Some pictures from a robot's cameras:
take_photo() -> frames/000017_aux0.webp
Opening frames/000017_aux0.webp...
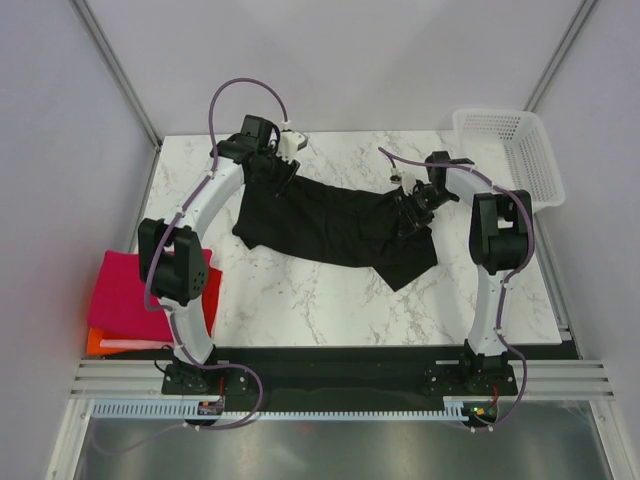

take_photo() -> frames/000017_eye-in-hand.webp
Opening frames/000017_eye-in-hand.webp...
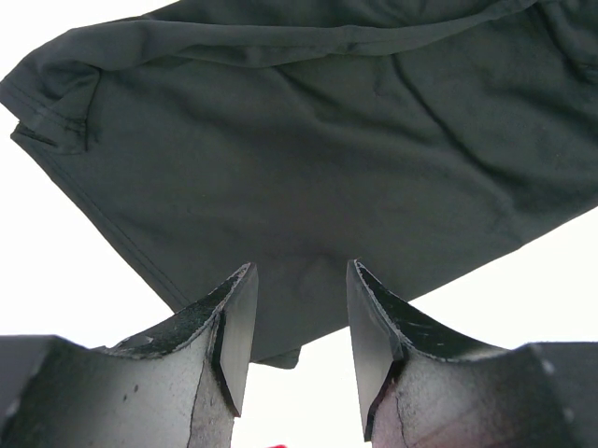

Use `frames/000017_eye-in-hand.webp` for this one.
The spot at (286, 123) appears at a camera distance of 26.6 cm.
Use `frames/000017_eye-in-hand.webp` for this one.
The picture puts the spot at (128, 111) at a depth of 26.6 cm.
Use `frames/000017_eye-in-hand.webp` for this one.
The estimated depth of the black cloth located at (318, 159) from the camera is 27.3 cm.
